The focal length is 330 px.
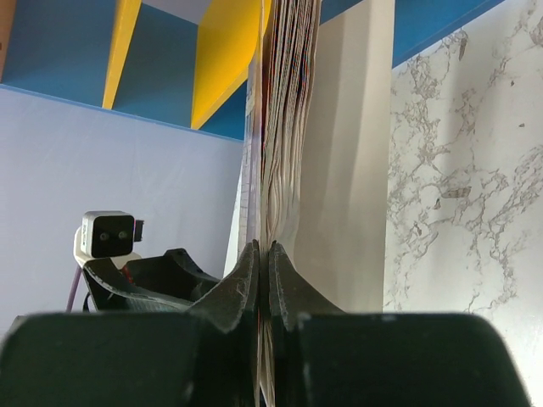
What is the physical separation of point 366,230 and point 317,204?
0.03 m

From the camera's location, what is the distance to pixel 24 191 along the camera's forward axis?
0.57 meters

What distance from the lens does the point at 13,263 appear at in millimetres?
569

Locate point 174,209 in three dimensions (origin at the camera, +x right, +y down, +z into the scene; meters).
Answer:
(-0.198, 0.011, 0.686)

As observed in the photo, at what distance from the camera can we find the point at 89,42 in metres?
0.48

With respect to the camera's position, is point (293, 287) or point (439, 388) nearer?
point (439, 388)

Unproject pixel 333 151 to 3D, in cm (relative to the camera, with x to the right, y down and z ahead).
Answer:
(3.1, -2.5, 15.9)

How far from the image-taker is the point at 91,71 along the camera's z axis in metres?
0.47

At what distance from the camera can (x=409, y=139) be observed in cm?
34.5

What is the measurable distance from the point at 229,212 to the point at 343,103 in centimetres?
59.5

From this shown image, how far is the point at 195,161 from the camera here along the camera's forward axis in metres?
0.69

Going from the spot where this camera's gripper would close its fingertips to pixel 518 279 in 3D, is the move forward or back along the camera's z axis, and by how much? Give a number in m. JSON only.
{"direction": "forward", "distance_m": 0.097}

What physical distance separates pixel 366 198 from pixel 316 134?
1.54 inches

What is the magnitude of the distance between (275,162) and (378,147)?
5.5cm

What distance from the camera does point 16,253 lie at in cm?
57.0

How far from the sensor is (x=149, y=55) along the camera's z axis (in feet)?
1.72

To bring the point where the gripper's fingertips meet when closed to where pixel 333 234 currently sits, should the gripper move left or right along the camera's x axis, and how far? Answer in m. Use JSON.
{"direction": "right", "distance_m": 0.032}

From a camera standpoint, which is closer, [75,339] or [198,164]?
[75,339]

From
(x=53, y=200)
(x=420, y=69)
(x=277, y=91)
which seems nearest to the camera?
(x=277, y=91)

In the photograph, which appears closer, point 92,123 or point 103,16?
point 103,16

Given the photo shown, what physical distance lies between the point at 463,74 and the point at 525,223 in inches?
5.73

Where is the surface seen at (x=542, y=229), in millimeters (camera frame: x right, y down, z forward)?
(197, 18, 237)

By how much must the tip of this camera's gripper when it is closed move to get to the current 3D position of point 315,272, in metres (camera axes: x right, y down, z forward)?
(0.023, 0.011, 0.007)

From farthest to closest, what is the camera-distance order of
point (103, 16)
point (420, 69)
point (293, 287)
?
point (103, 16) → point (420, 69) → point (293, 287)

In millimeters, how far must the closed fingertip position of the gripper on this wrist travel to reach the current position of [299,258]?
17

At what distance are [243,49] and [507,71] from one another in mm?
268

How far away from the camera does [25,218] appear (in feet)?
1.87
